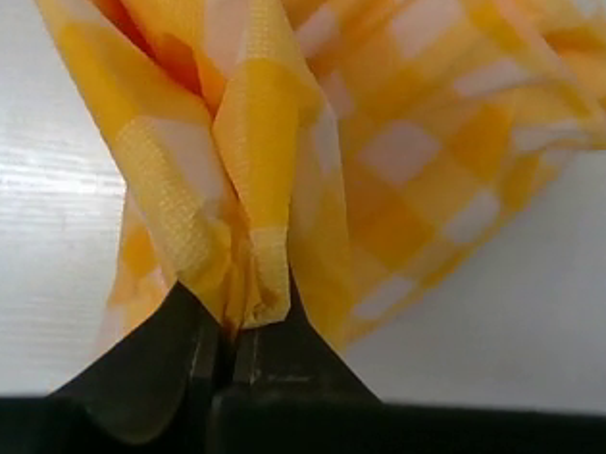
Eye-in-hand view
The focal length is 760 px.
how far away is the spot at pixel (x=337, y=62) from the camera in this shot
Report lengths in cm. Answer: Approximately 33.4 centimeters
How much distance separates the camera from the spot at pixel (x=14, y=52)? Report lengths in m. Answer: Approximately 0.375 meters
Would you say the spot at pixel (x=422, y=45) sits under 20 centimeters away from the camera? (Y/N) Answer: N
